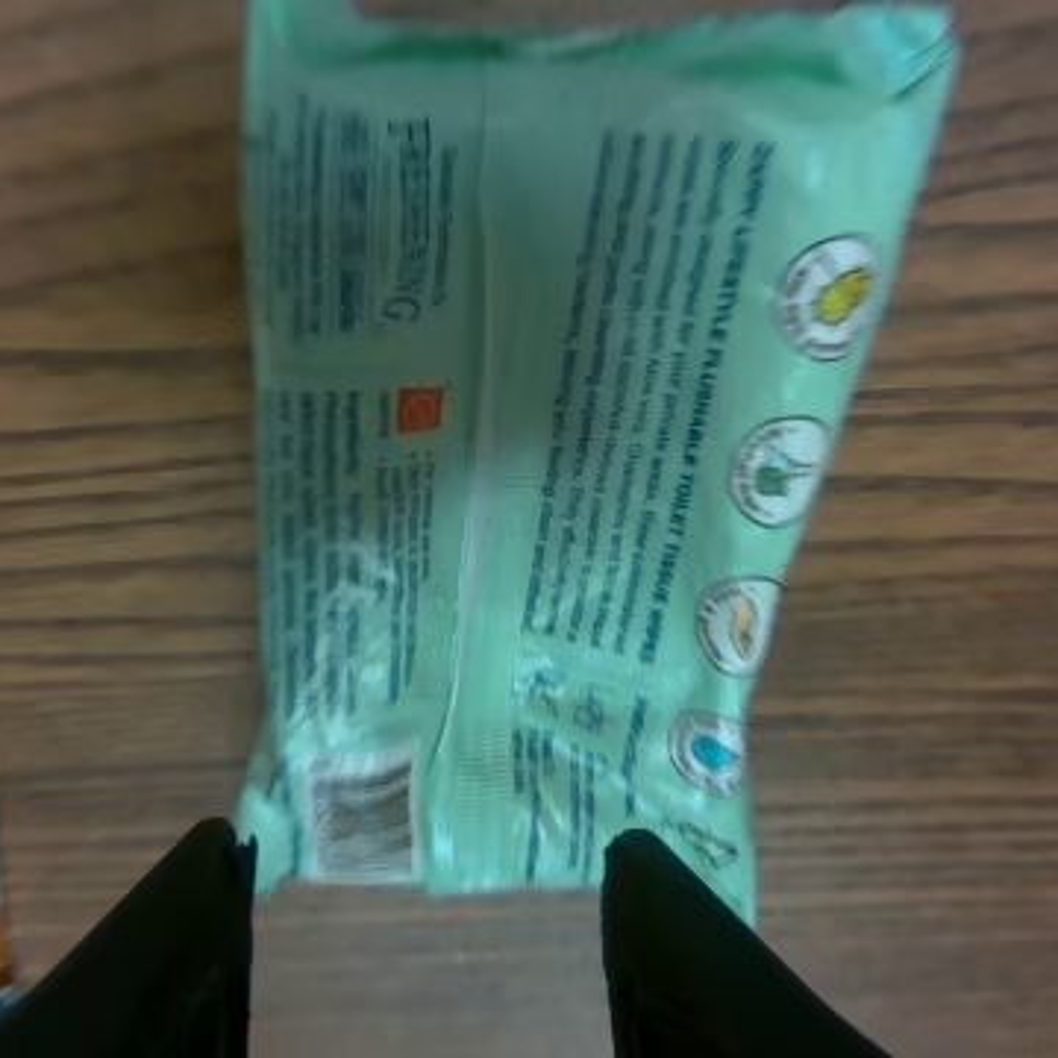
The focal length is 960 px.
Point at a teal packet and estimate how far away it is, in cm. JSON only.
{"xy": [580, 218], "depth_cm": 9.8}
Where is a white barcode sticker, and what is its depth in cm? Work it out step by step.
Position in the image: (362, 783)
Edge pixels: (313, 819), (416, 816)
Size in the image = sqrt((416 - 313)**2 + (819 - 816)**2) = 103 px
Actual size ~ 1.4 cm
Distance = focal length * actual size / size in the image = 960 * 1.4 / 103 = 13.0 cm
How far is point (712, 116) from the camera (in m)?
0.093
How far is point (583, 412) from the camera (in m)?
0.109
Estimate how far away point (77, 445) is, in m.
0.137
